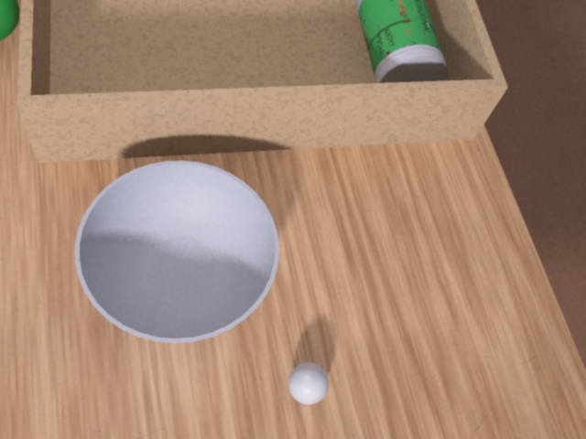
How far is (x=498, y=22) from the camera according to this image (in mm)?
1705

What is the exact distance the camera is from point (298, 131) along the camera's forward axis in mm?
553

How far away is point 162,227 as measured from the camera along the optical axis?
1.700ft

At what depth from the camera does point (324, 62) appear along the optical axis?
2.045 feet

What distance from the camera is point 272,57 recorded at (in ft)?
2.03

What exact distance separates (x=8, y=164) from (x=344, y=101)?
274 mm

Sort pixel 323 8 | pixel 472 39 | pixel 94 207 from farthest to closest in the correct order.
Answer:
1. pixel 323 8
2. pixel 472 39
3. pixel 94 207

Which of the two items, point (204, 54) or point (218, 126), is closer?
point (218, 126)

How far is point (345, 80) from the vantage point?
2.023 ft

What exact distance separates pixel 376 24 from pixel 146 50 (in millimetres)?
209

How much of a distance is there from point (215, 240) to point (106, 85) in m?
0.18

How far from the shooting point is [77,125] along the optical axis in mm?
501

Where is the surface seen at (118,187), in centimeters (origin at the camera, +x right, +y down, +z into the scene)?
(-12.8, -2.3, 48.7)

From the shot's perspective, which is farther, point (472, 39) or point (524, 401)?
point (472, 39)

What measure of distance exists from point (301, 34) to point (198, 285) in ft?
0.91

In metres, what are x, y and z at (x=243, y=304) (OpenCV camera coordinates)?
(-0.036, 0.061, 0.477)

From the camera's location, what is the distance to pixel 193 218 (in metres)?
0.52
